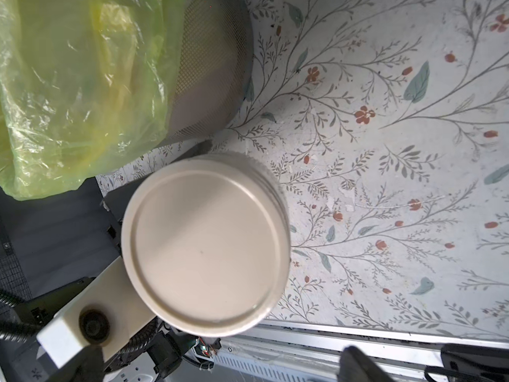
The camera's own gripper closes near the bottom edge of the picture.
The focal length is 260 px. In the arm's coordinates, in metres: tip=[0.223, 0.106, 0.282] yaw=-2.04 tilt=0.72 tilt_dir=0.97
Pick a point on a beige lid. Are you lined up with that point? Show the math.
Beige lid: pixel (205, 237)
Spot straight below the gripper: (264, 320)
Offset right in the image: about -0.029 m
Offset up in the image: about 0.032 m
Image right, in the arm's axes = (cos(yaw), sin(yaw)) = (cos(-2.04), sin(-2.04)) = (-0.452, -0.892)
Image up, in the arm's axes = (-sin(yaw), cos(yaw)) = (0.892, -0.452)
Move = offset right * image right + offset up * image up = -0.029 * (-0.452, -0.892) + 0.032 * (0.892, -0.452) = (0.042, 0.011) m
Goal = tip + move = (0.223, 0.106) + (0.042, 0.011) = (0.265, 0.117) m
Distance to move = sqrt(0.042^2 + 0.011^2) = 0.043 m
Lined up (within 0.02 m)? 0.043 >= 0.02, so no
